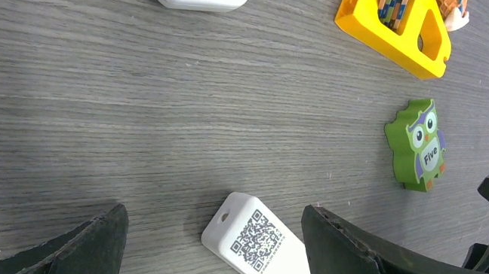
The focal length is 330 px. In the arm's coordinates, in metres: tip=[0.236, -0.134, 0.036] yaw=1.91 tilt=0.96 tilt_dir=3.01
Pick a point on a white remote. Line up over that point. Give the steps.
White remote: pixel (247, 236)
Going straight down, the gripper lands at: (191, 205)
Gap right in the image ≈ 0.021 m
Gap up in the image ≈ -0.015 m
Image right, in the arm's axes = (cos(yaw), sin(yaw)) = (cos(1.91), sin(1.91)) = (-0.333, 0.943)
Image up, in the arm's axes = (-sin(yaw), cos(yaw)) = (-0.943, -0.333)
Move = gap right × image right + gap up × image up = 0.021 × (-0.333, 0.943) + (-0.015) × (-0.943, -0.333) = (0.007, 0.025) m
New position = tip + move = (0.236, -0.134) + (0.007, 0.025) = (0.243, -0.109) m
Length of the move = √(0.007² + 0.025²) = 0.026 m
Lined up before moving (within 0.02 m)? 0.026 ≥ 0.02, so no
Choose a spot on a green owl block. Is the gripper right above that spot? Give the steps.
Green owl block: pixel (413, 135)
Going straight down, the gripper lands at: (191, 205)
Gap right in the image ≈ 0.185 m
Gap up in the image ≈ 0.044 m
Image right, in the arm's axes = (cos(yaw), sin(yaw)) = (cos(1.91), sin(1.91)) = (-0.333, 0.943)
Image up, in the arm's axes = (-sin(yaw), cos(yaw)) = (-0.943, -0.333)
Move = gap right × image right + gap up × image up = 0.185 × (-0.333, 0.943) + 0.044 × (-0.943, -0.333) = (-0.103, 0.160) m
New position = tip + move = (0.236, -0.134) + (-0.103, 0.160) = (0.133, 0.026) m
Length of the move = √((-0.103)² + 0.160²) = 0.190 m
Lined up (within 0.02 m)? 0.190 ≥ 0.02, so no
